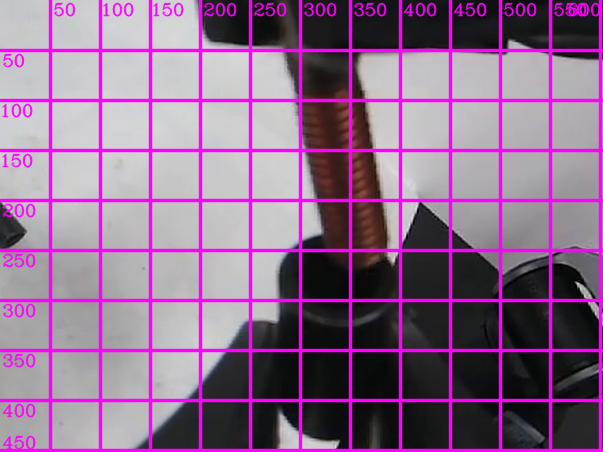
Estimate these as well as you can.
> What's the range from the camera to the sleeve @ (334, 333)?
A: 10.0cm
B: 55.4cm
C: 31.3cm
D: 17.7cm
A: 10.0cm
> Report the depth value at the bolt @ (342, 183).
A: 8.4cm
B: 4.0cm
A: 8.4cm
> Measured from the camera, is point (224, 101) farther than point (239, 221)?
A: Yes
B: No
A: Yes
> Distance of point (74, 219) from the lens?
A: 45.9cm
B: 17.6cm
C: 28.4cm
A: 45.9cm
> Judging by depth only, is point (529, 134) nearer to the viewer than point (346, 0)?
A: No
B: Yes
A: No
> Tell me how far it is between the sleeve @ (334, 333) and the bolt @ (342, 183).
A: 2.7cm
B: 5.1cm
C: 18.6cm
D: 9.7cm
A: 2.7cm
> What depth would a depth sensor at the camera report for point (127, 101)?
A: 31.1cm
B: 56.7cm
B: 56.7cm
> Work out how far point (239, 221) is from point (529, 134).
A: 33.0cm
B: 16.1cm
A: 33.0cm
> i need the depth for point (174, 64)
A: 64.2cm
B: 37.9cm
A: 64.2cm
